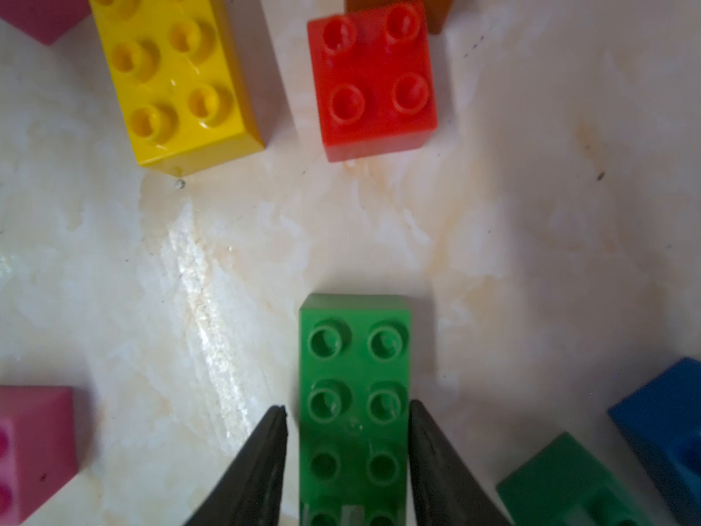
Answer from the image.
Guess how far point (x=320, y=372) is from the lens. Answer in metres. about 0.086 m
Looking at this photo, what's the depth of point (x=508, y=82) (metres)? about 0.098 m
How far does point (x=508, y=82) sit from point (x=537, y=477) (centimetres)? about 12.2 cm
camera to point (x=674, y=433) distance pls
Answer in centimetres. about 8.7 cm
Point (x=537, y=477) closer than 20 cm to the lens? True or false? true
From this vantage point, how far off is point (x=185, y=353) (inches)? about 4.1 in
